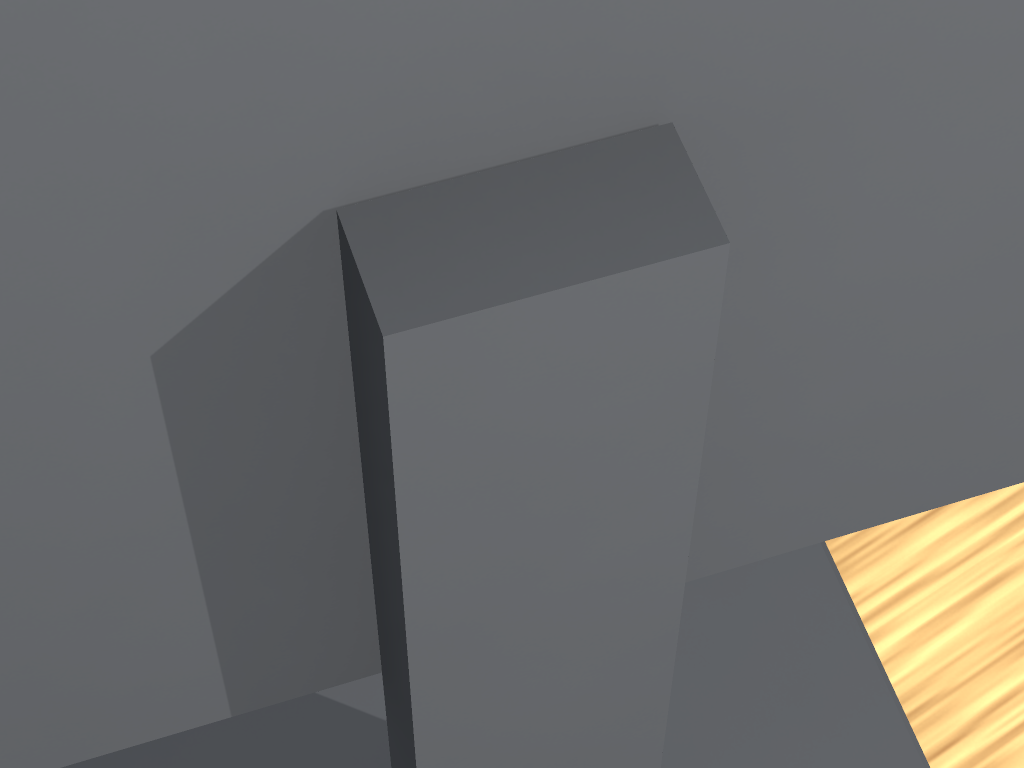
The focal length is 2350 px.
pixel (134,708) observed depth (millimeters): 472
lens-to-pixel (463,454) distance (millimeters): 381
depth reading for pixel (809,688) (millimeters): 613
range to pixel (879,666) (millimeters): 617
